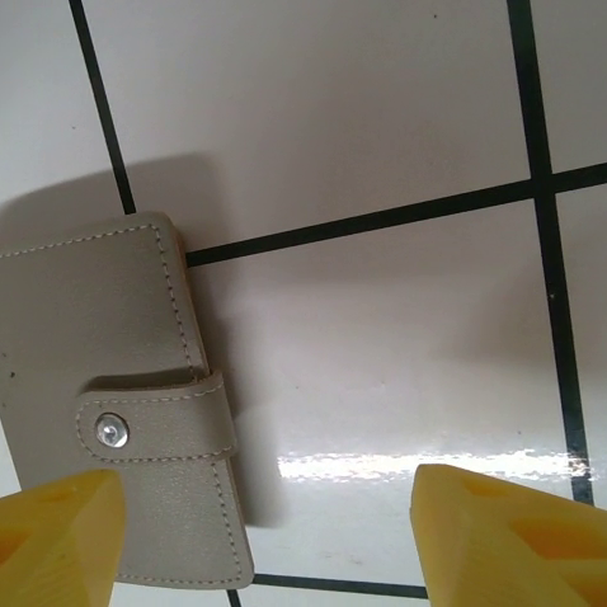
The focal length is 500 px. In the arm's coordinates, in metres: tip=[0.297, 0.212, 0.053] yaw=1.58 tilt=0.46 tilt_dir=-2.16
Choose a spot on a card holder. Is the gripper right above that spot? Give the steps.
Card holder: pixel (102, 379)
Going straight down, the gripper lands at: (327, 407)
Error right in the image: about -0.055 m
Error up in the image: about 0.009 m
Image right, in the arm's axes = (cos(yaw), sin(yaw)) = (cos(1.58), sin(1.58)) = (-0.009, 1.000)
Image up, in the arm's axes = (-sin(yaw), cos(yaw)) = (-1.000, -0.009)
Move = error right * image right + error up * image up = -0.055 * (-0.009, 1.000) + 0.009 * (-1.000, -0.009) = (-0.009, -0.055) m
Goal = tip + move = (0.297, 0.212) + (-0.009, -0.055) = (0.288, 0.157) m
Distance to move = sqrt((-0.009)^2 + (-0.055)^2) = 0.056 m
Lined up (within 0.02 m)? 0.056 >= 0.02, so no
